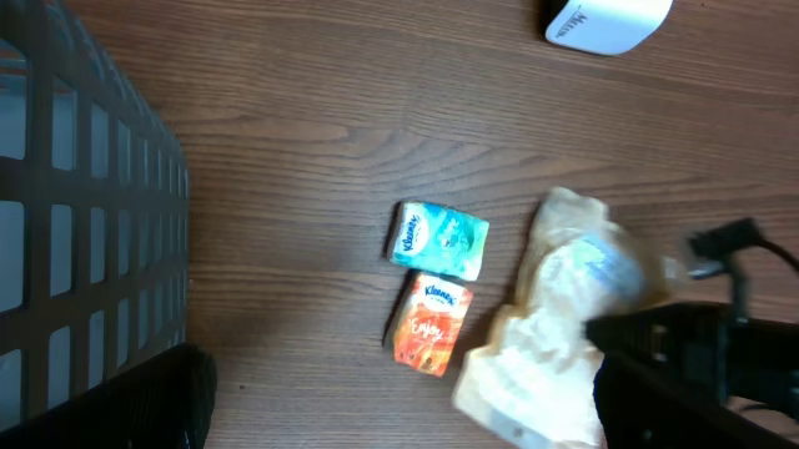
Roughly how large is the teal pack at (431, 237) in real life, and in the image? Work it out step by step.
True span ≈ 7.6 cm
Opposite edges: (394, 229), (483, 249)
Apparent span = √((483 - 394)² + (249 - 229)²) = 91 px
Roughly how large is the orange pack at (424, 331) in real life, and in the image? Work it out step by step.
True span ≈ 7.5 cm
Opposite edges: (412, 366), (444, 280)
Apparent span = √((444 - 412)² + (366 - 280)²) = 92 px
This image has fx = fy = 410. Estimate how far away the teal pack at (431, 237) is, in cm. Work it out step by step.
Depth = focal length · true span / apparent span = 410 · 7.6 / 91 = 34.2 cm
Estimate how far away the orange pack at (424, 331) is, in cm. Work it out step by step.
Depth = focal length · true span / apparent span = 410 · 7.5 / 92 = 33.4 cm
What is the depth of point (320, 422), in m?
0.34
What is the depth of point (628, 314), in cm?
33.8
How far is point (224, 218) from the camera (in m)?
0.32
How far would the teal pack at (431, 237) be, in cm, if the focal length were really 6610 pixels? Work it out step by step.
Depth = focal length · true span / apparent span = 6610 · 7.6 / 91 = 552.0 cm
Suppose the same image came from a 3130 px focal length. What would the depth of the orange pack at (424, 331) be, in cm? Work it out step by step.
Depth = focal length · true span / apparent span = 3130 · 7.5 / 92 = 255.2 cm
